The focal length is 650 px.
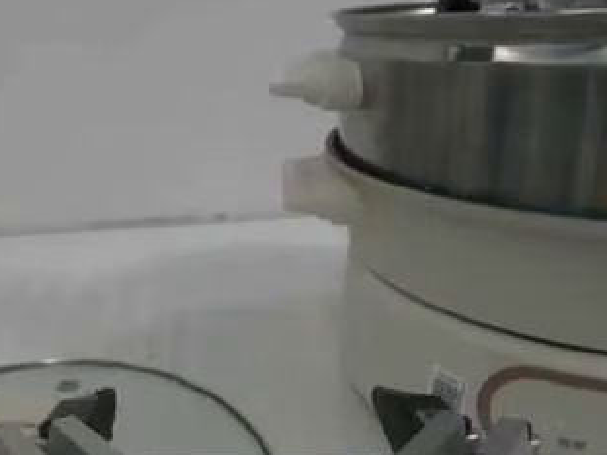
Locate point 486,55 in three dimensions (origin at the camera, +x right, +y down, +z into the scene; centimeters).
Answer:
(6.7, -6.4, 25.6)

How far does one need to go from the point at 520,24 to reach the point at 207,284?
37.7 cm

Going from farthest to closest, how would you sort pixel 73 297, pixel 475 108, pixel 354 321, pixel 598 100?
pixel 73 297 → pixel 354 321 → pixel 475 108 → pixel 598 100

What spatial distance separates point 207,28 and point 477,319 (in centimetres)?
47.1

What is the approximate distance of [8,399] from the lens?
0.913ft

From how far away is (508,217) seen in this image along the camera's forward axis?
0.26 metres

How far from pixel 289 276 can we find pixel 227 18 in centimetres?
27.5

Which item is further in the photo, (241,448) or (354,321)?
(354,321)

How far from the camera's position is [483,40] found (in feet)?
0.84

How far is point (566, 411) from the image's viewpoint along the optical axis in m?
0.28

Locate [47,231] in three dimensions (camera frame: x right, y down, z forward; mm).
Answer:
(-294, 4, 706)

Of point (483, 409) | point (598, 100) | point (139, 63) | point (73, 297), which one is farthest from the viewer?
point (139, 63)

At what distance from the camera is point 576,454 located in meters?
0.28

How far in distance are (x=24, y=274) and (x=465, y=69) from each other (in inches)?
18.63

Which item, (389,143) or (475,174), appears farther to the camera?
(389,143)

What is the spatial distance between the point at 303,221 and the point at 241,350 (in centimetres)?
28.1

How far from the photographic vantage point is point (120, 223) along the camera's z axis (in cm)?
71.3

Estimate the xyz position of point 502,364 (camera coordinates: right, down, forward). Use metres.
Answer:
(0.084, 0.059, 0.291)

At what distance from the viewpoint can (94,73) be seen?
25.95 inches

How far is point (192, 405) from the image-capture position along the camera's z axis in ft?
1.25

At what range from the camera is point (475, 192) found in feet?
0.90

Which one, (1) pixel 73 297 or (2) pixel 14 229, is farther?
(2) pixel 14 229

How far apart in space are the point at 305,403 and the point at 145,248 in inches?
12.18
